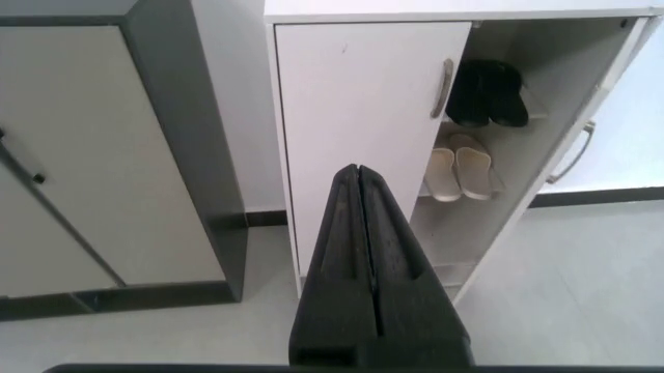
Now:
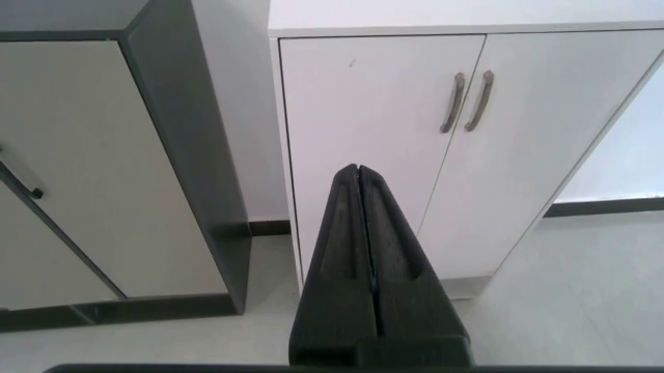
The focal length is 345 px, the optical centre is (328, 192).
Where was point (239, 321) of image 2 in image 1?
[237, 309]
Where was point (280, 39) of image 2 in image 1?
[276, 25]
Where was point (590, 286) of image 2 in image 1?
[578, 273]
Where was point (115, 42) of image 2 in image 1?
[117, 28]
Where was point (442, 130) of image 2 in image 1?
[432, 115]
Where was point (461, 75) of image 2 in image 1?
[449, 61]
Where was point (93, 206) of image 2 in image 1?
[94, 192]
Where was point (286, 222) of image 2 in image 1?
[282, 213]
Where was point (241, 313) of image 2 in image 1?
[238, 301]
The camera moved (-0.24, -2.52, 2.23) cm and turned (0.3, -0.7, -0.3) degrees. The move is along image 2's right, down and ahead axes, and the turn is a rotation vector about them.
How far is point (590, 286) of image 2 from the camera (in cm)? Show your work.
In image 1: (578, 273)
Lens distortion: small
Without the rotation = (578, 273) rotated by (-0.3, 0.7, 0.3) degrees = (584, 277)
Shift in y = 277 - 286 = -9 px, too small to triangulate
Depth by eye: about 114.7 cm
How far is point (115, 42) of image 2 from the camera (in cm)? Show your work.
In image 1: (117, 28)
Lens distortion: small
Without the rotation = (117, 28) rotated by (-0.3, 0.7, 0.3) degrees = (124, 30)
Shift in y = 30 - 42 = -12 px
Pixels from centre = 30 - 192 = -162 px
Depth = (focal length * move down - pixels from centre * move ahead) / shift = (345 * (-2.52) - (-162) * 2.23) / (-12) = (-869.4 - (-361.26)) / (-12) = -508.14 / (-12) = 42.3 cm
